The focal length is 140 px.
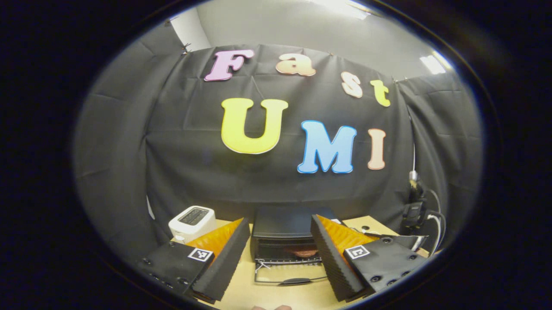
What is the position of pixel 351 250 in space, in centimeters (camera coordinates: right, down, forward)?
(4.8, 6.8, 6.0)

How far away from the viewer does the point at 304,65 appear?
69.7cm

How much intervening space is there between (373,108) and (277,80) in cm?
70.5

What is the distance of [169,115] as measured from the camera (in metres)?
0.62

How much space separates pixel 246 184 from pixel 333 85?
870mm

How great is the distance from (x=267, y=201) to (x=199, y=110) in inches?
27.92

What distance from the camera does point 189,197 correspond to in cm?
68.0

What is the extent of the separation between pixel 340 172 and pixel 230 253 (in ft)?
2.68

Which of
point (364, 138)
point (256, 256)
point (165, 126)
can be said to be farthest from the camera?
point (364, 138)

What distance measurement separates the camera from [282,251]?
1.481 feet

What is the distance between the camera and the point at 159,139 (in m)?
0.61

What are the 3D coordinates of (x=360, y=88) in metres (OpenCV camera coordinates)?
(0.594, -0.567, 0.734)

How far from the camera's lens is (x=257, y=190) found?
2.359ft

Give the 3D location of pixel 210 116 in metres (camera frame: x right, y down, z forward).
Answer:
(-0.374, -0.269, 0.676)

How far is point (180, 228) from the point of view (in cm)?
34.2

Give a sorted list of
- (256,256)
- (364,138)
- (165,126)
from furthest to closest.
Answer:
(364,138) → (165,126) → (256,256)

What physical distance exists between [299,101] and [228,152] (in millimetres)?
518

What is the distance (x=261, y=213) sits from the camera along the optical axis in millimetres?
527

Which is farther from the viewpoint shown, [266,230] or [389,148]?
[389,148]

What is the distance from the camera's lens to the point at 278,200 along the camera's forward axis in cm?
72.7

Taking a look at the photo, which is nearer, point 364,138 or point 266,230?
point 266,230

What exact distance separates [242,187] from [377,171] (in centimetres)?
91.0
